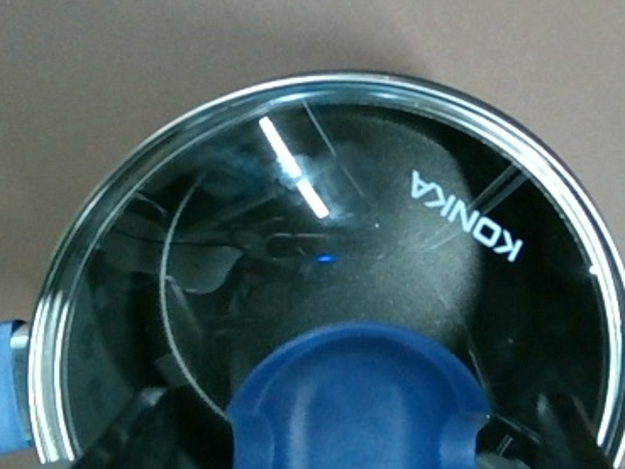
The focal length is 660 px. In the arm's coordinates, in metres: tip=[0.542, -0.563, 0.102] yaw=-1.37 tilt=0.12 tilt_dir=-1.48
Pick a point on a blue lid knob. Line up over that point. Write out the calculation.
Blue lid knob: pixel (359, 451)
Where the gripper would land: (358, 433)
Offset right in the image ≈ -0.001 m
Offset up in the image ≈ 0.008 m (measured in the arm's xy plane; from this camera angle, the point appears below the landing spot)
Image right, in the arm's axes = (cos(yaw), sin(yaw)) = (cos(-1.37), sin(-1.37)) = (0.199, -0.980)
Image up, in the arm's axes = (-sin(yaw), cos(yaw)) = (0.980, 0.199)
Move = offset right × image right + offset up × image up = -0.001 × (0.199, -0.980) + 0.008 × (0.980, 0.199) = (0.008, 0.003) m
New position = tip + move = (0.542, -0.563) + (0.008, 0.003) = (0.550, -0.560) m
Distance to move = √(0.008² + 0.003²) = 0.009 m
Lined up already (within 0.02 m)? 0.009 < 0.02, so yes
